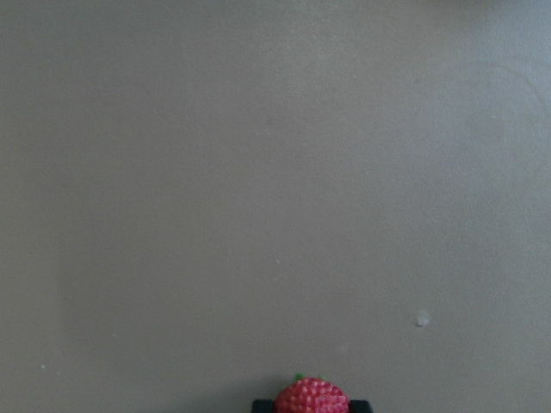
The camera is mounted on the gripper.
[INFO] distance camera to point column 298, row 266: 17 cm.
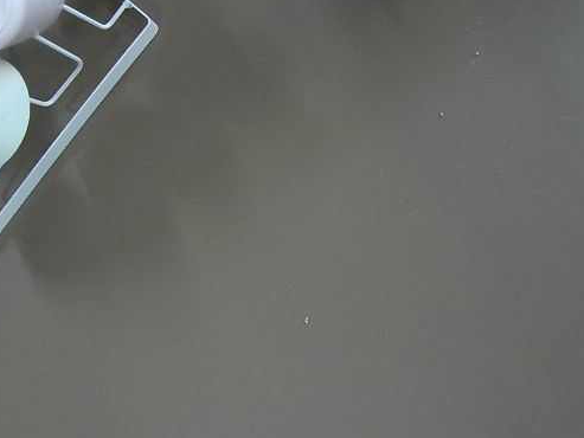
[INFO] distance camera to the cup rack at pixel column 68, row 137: 43 cm.
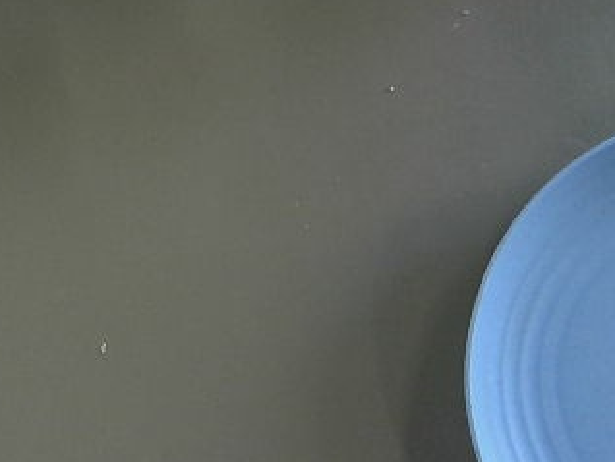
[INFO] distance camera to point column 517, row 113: 42 cm.
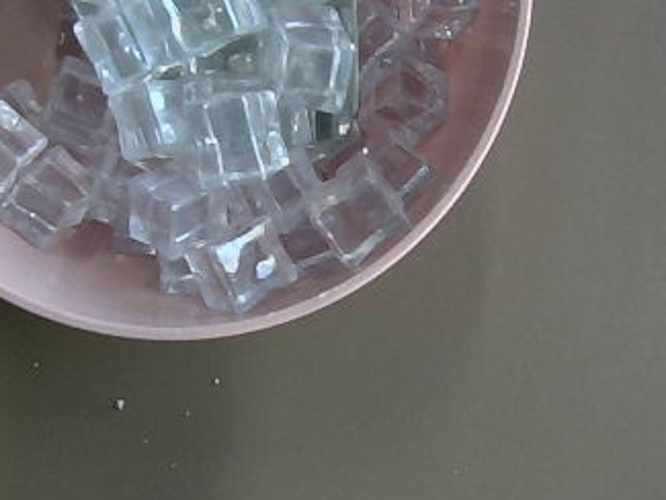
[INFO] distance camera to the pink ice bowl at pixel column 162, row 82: 28 cm.
